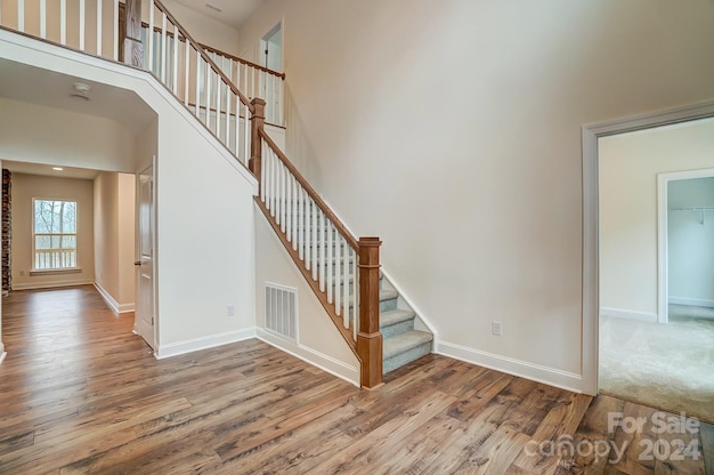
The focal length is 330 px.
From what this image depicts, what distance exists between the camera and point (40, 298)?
6.59 m

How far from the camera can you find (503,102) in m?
2.93

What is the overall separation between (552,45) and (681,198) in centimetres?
510

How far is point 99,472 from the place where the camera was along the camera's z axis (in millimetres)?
1751

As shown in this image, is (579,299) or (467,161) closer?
(579,299)

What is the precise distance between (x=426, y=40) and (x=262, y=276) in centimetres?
313

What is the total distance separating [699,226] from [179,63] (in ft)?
29.0

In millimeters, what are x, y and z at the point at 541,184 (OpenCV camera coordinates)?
(1511, -434, 2730)

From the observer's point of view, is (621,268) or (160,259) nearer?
(160,259)

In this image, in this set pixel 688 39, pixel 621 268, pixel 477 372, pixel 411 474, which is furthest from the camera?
pixel 621 268

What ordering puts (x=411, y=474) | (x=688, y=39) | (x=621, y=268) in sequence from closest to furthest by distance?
1. (x=411, y=474)
2. (x=688, y=39)
3. (x=621, y=268)

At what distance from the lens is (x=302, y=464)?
1806mm

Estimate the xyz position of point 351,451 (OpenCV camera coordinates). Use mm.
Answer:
(-29, 1213, 1903)

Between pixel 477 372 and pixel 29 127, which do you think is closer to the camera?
pixel 477 372

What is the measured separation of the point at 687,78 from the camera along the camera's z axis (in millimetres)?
2111

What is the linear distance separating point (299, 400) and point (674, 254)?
6.68 metres

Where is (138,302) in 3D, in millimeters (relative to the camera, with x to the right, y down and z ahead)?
(-2678, 791, 4139)

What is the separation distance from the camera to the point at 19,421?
222 centimetres

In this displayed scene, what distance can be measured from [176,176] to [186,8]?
4583 mm

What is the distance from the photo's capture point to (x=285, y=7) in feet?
18.0

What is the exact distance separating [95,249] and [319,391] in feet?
27.8

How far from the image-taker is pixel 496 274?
2.99 meters

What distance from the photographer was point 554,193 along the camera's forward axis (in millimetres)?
2653
